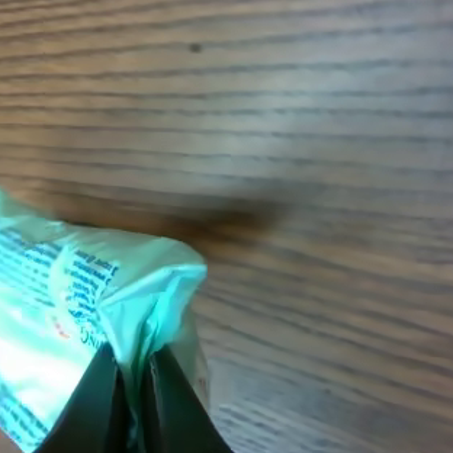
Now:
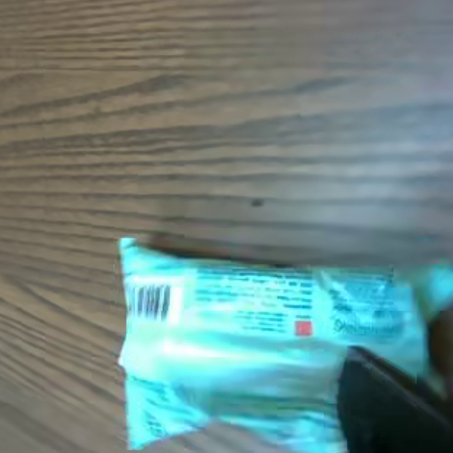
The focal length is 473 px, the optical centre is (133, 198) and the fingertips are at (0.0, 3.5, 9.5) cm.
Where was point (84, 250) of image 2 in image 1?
out of view
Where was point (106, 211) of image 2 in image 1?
[21, 75]
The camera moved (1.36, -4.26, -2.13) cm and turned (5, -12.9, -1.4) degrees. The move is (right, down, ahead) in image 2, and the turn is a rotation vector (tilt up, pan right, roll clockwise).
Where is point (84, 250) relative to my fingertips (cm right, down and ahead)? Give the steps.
Match in image 1: out of view, so can't triangulate
Estimated depth ≈ 24.7 cm
Right of the camera = (x - centre x) · depth / focal length = (84 - 133) · 24.7 / 473 = -2.6 cm
Down from the camera = (y - centre y) · depth / focal length = (250 - 198) · 24.7 / 473 = 2.7 cm
Offset = (right, down, depth) - fingertips = (-2.6, 2.7, 24.7) - (0.0, 3.5, 9.5) = (-2.6, -0.8, 15.2) cm
Between the fingers? no
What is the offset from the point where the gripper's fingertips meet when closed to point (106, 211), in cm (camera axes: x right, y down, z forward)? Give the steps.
Match in image 1: (21, 75)
Lens distortion: small
Corrected for the turn = (21, 75) rotated by (-5, 12.9, 1.4) degrees = (133, 120)
Shift in y = 120 - 211 = -91 px
Pixels from centre = 120 - 198 = -78 px
Depth = (focal length · move down - pixels from centre · move ahead) / shift = (473 · (-4.26) - (-78) · (-2.13)) / (-91) = (-2014.98 - 166.14) / (-91) = -2181.12 / (-91) = 24.0 cm
Right of the camera = (x - centre x) · depth / focal length = (106 - 133) · 24.0 / 473 = -1.4 cm
Down from the camera = (y - centre y) · depth / focal length = (211 - 198) · 24.0 / 473 = 0.7 cm
Offset = (right, down, depth) - fingertips = (-1.4, 0.7, 24.0) - (0.0, 3.5, 9.5) = (-1.4, -2.8, 14.5) cm
Between the fingers? no
